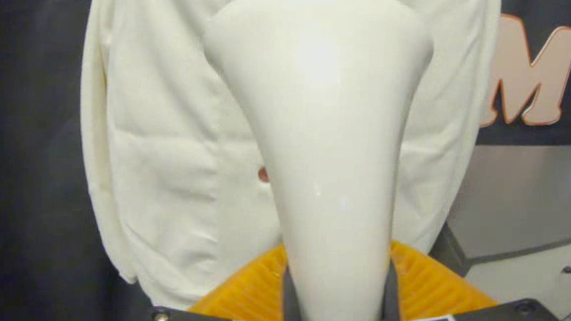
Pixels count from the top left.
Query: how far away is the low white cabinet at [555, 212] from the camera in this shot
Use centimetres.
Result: 31.2cm
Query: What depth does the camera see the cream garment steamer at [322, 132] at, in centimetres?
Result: 10.0cm
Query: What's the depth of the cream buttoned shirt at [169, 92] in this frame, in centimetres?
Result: 25.8cm
